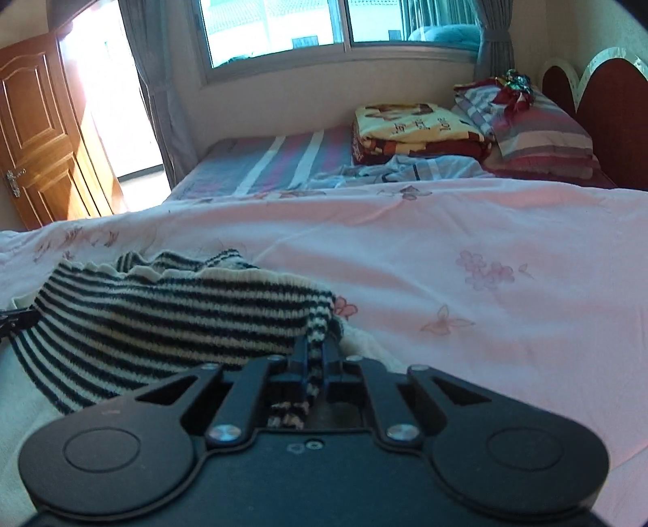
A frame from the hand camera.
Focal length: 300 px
<question>Find a pink bedspread. Give the pixel, then the depth in mm.</question>
<answer>column 486, row 264, 199 mm</answer>
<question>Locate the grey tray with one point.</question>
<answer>I can't tell, because I don't see any grey tray.</answer>
<question>Where in the image do you see the garment, and how far from the camera (in mm)?</question>
<answer>column 161, row 315, 170 mm</answer>
